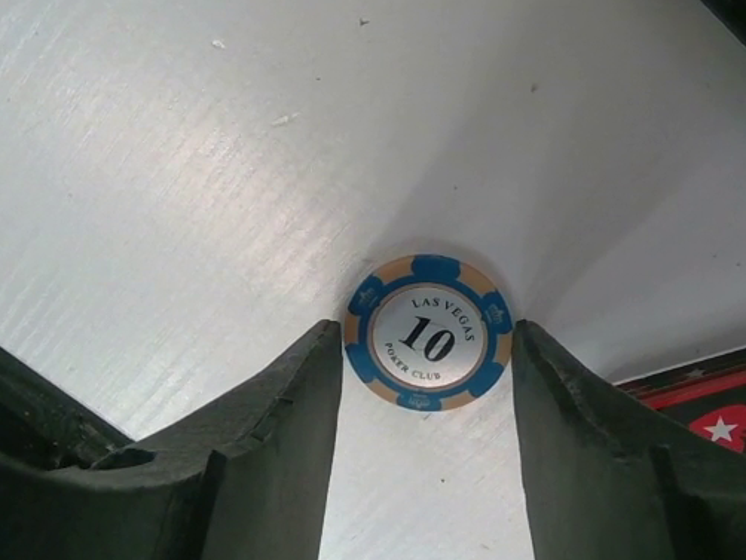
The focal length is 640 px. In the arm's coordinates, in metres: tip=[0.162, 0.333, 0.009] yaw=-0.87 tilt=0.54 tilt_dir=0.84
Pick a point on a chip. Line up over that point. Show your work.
Chip: at (430, 324)
Where the gripper would land: (426, 331)
Offset right in the image: about 0.001 m
Offset up in the image: about 0.002 m
Image right, in the arm's axes = (cos(yaw), sin(yaw)) = (cos(-0.87), sin(-0.87)) = (0.645, -0.764)
Image up, in the arm's axes = (-sin(yaw), cos(yaw)) = (0.764, 0.645)
Move = offset right * image right + offset up * image up = 0.001 * (0.645, -0.764) + 0.002 * (0.764, 0.645) = (0.002, 0.001) m
New position = tip + move = (0.162, 0.333) + (0.002, 0.001) = (0.164, 0.334) m
Length of the move = sqrt(0.002^2 + 0.001^2) = 0.002 m
Lined up already (within 0.02 m)? 0.002 < 0.02, so yes
